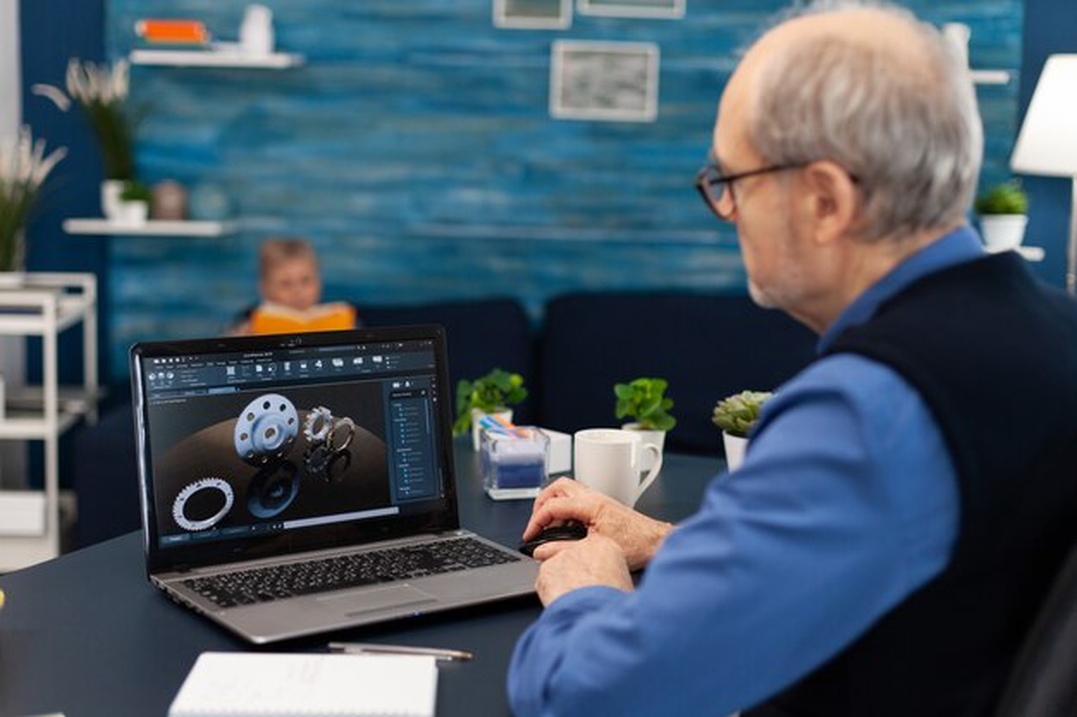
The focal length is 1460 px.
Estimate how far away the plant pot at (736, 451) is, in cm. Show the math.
Edges: (724, 431), (730, 471)
Actual size ≈ 6.2 cm
Size in pixels = √((730 − 724)² + (471 − 431)²) = 40 px
Depth = focal length × actual size ÷ size in pixels = 1460 × 6.2 ÷ 40 = 226.3 cm
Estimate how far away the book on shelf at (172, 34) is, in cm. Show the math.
Edges: (134, 30), (209, 32)
Actual size ≈ 22.5 cm
Size in pixels = √((209 − 134)² + (32 − 30)²) = 75 px
Depth = focal length × actual size ÷ size in pixels = 1460 × 22.5 ÷ 75 = 438.0 cm
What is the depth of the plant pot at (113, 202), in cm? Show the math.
Edges: (112, 179), (109, 219)
Actual size ≈ 12.1 cm
Size in pixels = √((112 − 109)² + (219 − 179)²) = 40 px
Depth = focal length × actual size ÷ size in pixels = 1460 × 12.1 ÷ 40 = 441.6 cm
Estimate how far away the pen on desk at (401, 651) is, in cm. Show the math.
Edges: (327, 645), (473, 656)
Actual size ≈ 15.1 cm
Size in pixels = √((473 − 327)² + (656 − 645)²) = 146 px
Depth = focal length × actual size ÷ size in pixels = 1460 × 15.1 ÷ 146 = 151.0 cm
